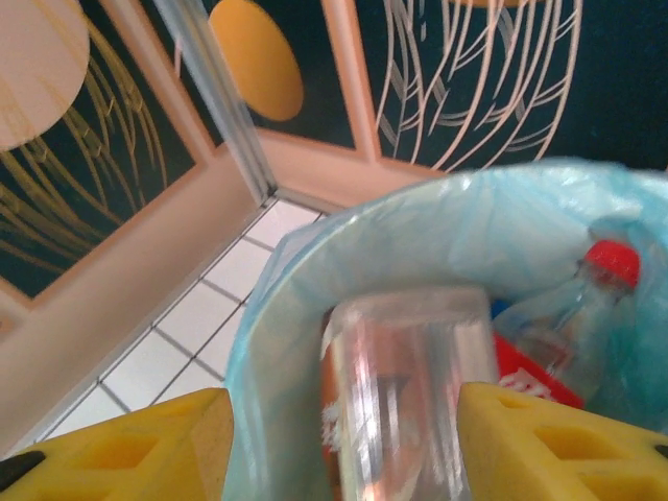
**Question:** With the least rotation, the arm should get the red label at pixel x=523, y=375 off the edge of the image. Should the camera yaw left or right?
**Answer:** left

**Question:** Were the pale blue bag at pixel x=504, y=230 exchanged with an item placed at the very middle of the picture, in which direction, left or right, would the item be carried?
**Answer:** right

